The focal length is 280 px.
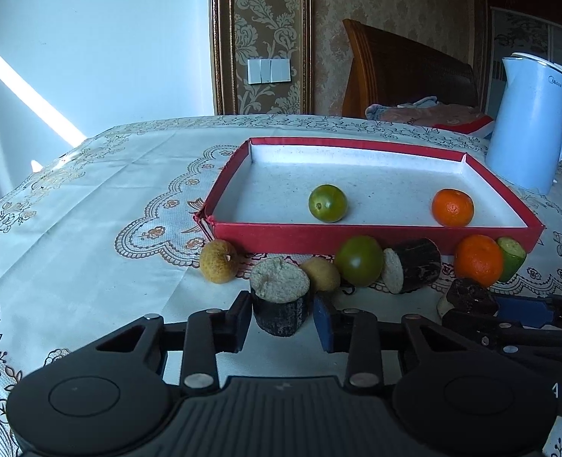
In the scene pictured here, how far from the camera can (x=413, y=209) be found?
271 millimetres

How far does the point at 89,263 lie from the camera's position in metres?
0.20

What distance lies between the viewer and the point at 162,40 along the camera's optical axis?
678 millimetres

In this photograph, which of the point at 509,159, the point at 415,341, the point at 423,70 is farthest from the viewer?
the point at 423,70

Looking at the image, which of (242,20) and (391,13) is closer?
(242,20)

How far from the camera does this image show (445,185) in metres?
0.32

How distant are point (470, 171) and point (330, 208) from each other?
250 mm

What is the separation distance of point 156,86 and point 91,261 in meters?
0.76

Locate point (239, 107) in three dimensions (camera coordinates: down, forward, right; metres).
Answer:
(-0.412, 0.898, -0.143)

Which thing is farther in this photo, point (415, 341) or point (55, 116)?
point (55, 116)

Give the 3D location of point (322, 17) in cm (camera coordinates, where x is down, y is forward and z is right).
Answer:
(-88.6, 93.8, 17.4)

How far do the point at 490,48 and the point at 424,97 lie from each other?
2123mm

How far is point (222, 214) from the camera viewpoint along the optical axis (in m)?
0.24

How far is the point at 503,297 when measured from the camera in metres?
0.14

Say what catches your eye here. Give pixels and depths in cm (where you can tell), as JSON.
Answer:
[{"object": "green citrus", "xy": [328, 208], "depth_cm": 23.8}, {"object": "embroidered tablecloth", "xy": [78, 213], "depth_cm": 27.4}, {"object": "wooden chair", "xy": [406, 70], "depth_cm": 123.1}, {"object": "pale blue kettle", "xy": [532, 124]}, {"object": "red tray", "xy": [376, 234], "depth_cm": 19.5}, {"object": "tangerine", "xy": [452, 207], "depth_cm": 22.9}]

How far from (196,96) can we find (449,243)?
2.851 feet

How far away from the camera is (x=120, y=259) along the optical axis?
8.33 inches

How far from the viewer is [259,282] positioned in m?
0.15
